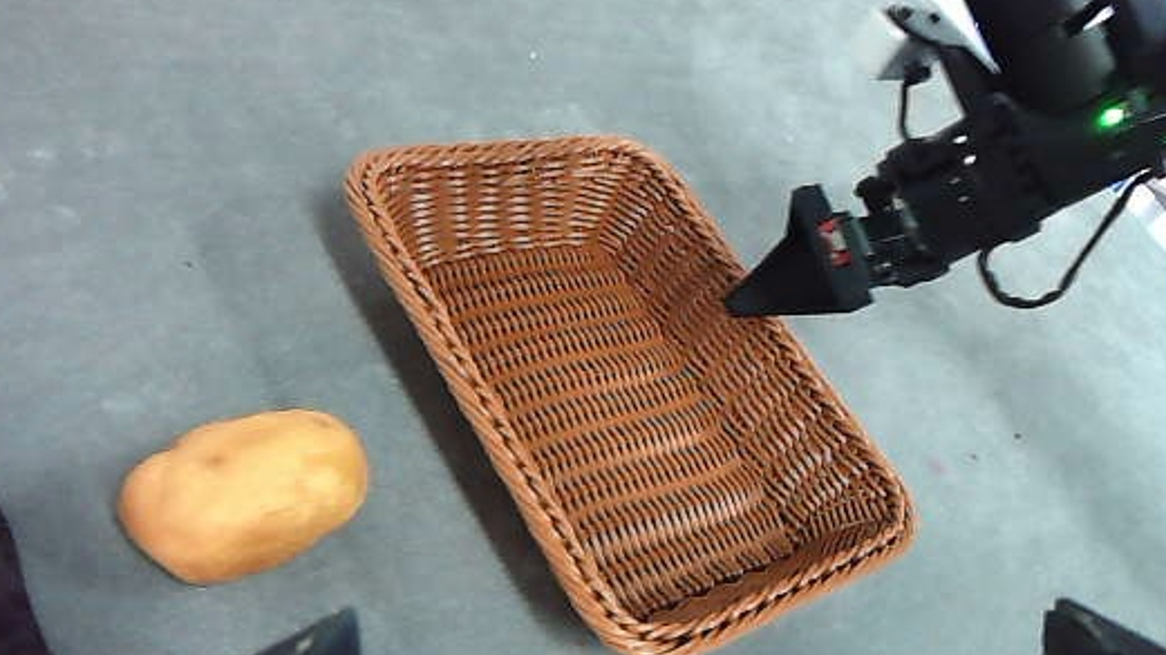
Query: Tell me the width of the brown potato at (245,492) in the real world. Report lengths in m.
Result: 0.061 metres
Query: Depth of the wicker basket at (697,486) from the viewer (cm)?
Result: 54.1 centimetres
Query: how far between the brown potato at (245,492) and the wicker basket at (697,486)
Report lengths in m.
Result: 0.230 metres
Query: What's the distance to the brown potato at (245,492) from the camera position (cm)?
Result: 38.5 centimetres
